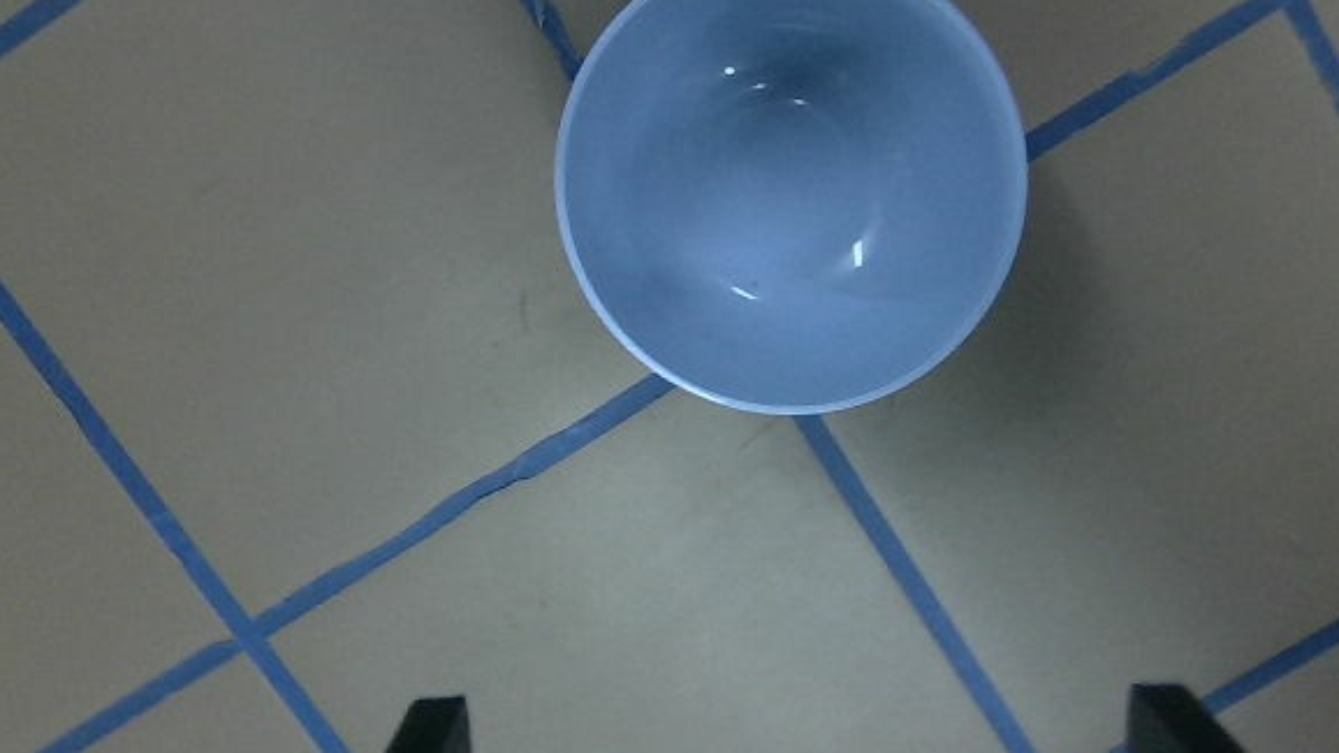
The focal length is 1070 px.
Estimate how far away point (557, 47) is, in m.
0.399
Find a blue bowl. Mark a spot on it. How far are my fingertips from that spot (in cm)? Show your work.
Where the fingertips would meet: at (791, 716), depth ≈ 16.0 cm
Blue bowl: at (791, 151), depth ≈ 39.6 cm
Ahead = object depth - fingertip depth = 39.6 - 16.0 = 23.6 cm
Right of the fingertips ≈ 1.8 cm
Down from the fingertips ≈ -12.4 cm
Total distance = √(ahead² + right² + down²) = √(23.6² + 1.8² + (-12.4)²) = 26.7 cm
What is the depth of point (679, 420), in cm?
42.1
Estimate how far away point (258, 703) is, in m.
0.438
